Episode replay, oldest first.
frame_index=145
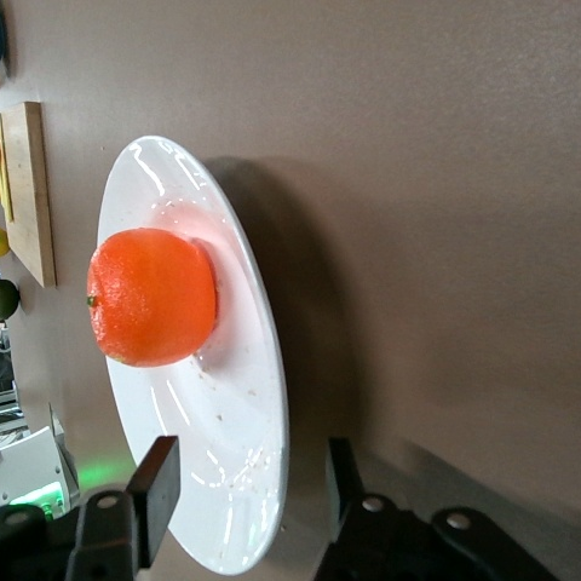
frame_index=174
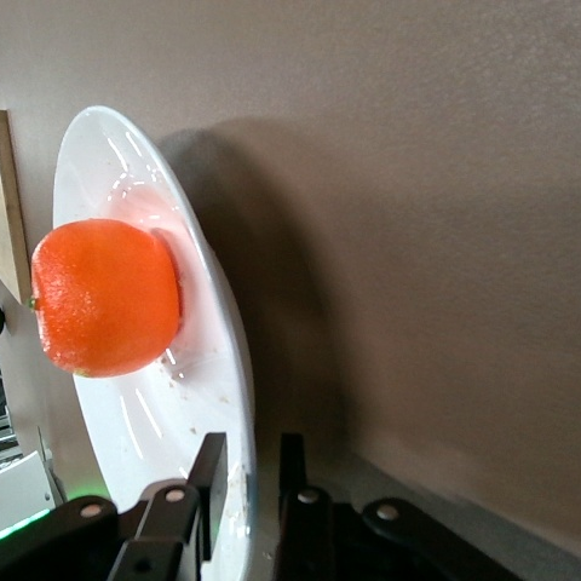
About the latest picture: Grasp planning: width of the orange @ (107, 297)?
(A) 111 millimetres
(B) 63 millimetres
B
